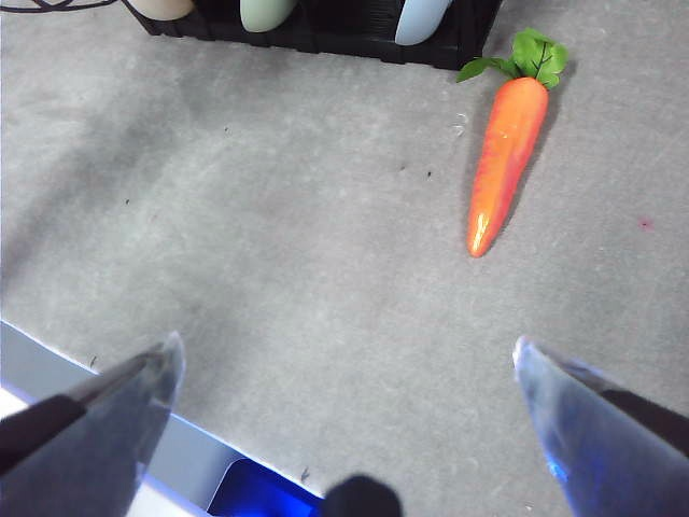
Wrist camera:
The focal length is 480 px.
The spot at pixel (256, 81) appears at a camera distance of 19.5 in.
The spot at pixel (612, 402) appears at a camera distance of 3.8 in.
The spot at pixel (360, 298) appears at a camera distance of 14.8 in.
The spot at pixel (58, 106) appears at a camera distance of 22.5 in.
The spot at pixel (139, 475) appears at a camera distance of 4.3 in.
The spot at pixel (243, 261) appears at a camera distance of 16.4 in.
